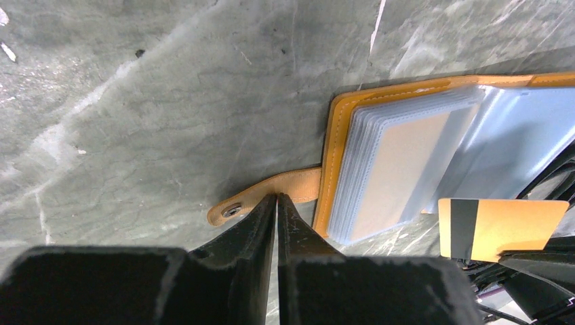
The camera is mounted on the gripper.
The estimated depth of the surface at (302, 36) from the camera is 99 mm.
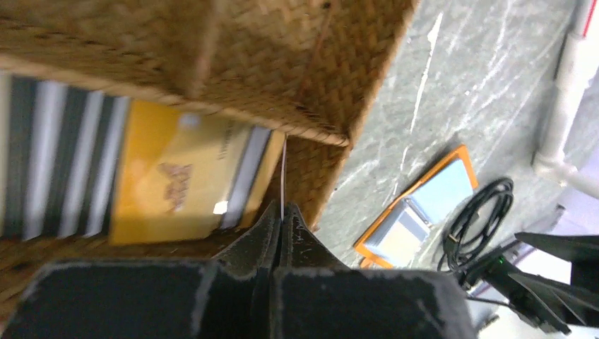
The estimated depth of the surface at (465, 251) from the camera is 507 mm.
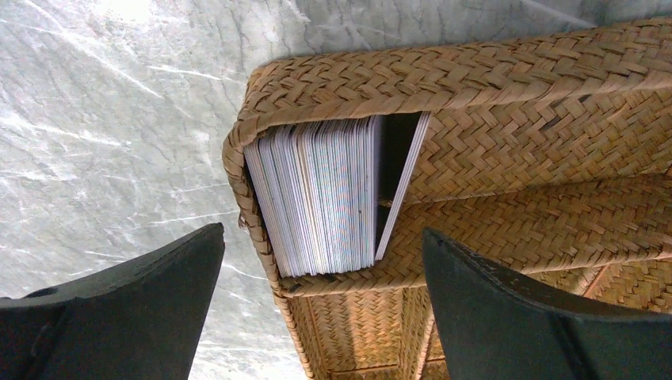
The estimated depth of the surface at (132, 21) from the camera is 145 mm.
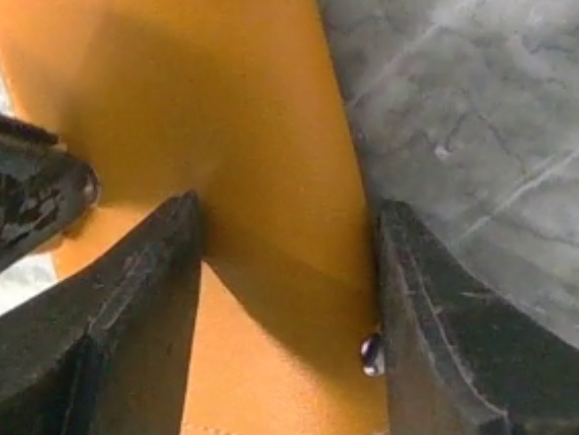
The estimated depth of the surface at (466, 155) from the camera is 141 mm.
